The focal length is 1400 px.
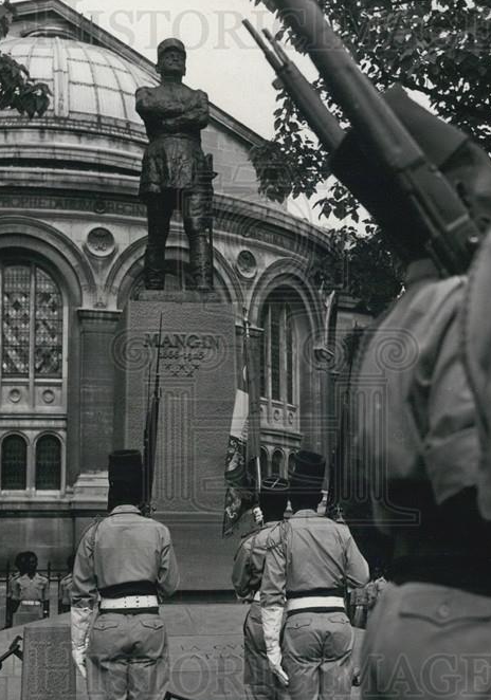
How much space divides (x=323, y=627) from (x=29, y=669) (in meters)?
2.21

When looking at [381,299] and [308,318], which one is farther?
[308,318]

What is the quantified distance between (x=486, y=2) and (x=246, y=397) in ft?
15.0

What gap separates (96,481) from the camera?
3588 cm

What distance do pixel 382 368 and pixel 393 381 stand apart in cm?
8

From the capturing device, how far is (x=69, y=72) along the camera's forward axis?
42217mm

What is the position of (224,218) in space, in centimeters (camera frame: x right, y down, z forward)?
(-57, -362, 3850)

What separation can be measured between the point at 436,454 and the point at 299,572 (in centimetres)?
570

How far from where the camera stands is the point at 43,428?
36.6 metres

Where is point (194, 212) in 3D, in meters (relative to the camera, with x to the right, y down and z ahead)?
(-0.51, -1.38, 13.98)

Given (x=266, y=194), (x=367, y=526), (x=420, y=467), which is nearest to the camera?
(x=420, y=467)

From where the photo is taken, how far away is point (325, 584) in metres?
8.99

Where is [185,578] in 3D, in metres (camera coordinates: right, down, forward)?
(-0.54, 2.09, 12.77)

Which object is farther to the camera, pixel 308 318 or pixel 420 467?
pixel 308 318

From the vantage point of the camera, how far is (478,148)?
4.19 meters

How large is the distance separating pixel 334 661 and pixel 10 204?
28717 millimetres

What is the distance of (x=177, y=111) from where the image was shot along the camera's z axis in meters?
13.9

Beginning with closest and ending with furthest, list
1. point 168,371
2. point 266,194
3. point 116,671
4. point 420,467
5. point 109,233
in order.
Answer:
point 420,467
point 116,671
point 168,371
point 266,194
point 109,233

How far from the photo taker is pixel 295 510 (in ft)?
30.7

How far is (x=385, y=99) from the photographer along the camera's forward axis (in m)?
4.46

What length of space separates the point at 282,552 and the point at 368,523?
379 centimetres

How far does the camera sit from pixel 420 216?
411 centimetres

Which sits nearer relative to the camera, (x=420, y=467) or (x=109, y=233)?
(x=420, y=467)
